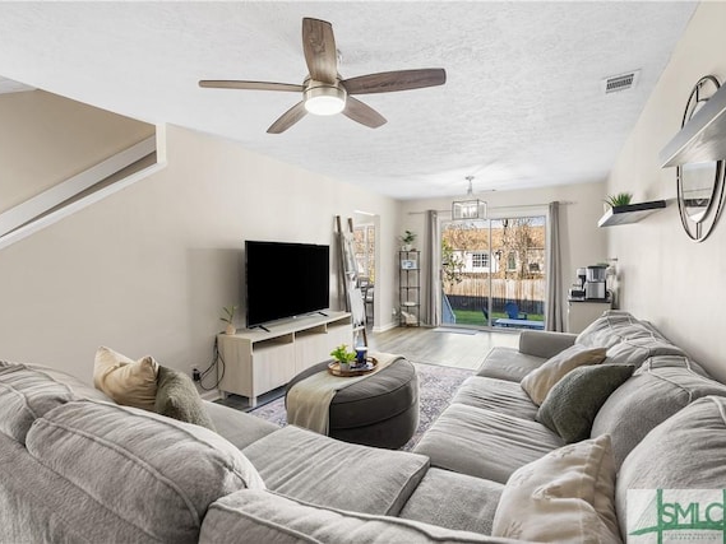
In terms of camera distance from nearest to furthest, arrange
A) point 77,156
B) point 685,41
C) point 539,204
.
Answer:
point 685,41 < point 77,156 < point 539,204

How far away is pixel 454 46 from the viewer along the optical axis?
6.87ft

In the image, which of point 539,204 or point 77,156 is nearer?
point 77,156

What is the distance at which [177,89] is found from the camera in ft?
8.24

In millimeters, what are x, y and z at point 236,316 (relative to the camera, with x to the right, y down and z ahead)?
(-1340, 472, 3837)

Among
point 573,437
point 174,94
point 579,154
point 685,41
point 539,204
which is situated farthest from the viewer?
point 539,204

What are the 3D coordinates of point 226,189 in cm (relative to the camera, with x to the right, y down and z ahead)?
(-140, -85, 371)

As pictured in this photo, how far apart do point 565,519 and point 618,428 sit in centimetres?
81

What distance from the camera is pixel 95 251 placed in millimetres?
2731

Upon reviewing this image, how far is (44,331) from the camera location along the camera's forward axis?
2463 millimetres

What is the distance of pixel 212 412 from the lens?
1974 millimetres

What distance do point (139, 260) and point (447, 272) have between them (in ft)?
17.9

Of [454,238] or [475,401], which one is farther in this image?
[454,238]

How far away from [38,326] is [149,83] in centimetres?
183

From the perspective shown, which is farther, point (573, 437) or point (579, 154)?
point (579, 154)

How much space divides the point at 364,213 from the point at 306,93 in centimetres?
433

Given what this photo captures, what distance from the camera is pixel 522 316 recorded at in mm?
6727

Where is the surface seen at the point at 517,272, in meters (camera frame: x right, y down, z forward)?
(2.74, 0.00, 6.66)

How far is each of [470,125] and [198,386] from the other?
11.4 feet

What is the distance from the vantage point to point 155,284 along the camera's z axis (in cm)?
311

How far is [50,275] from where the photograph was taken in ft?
8.17

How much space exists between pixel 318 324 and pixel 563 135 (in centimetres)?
320

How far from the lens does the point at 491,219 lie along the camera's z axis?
6.80 metres
